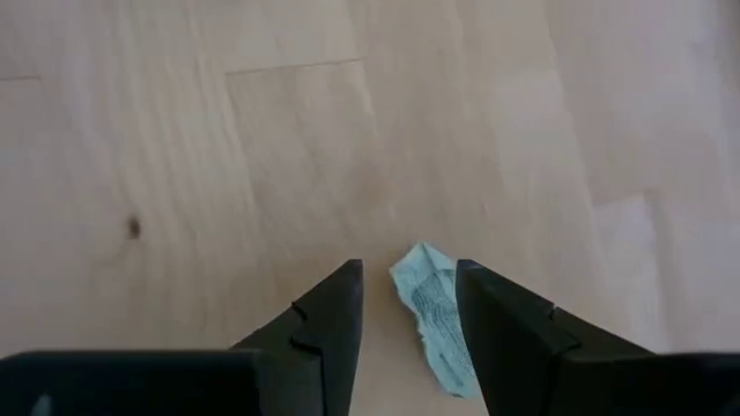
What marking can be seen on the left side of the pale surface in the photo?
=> There is a small dark brown knot in the wood grain.
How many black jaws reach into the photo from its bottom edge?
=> two
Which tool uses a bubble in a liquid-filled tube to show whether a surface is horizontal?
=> a spirit level
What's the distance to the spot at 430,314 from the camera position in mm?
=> Maybe 132 millimetres.
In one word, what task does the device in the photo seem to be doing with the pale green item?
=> Grasping
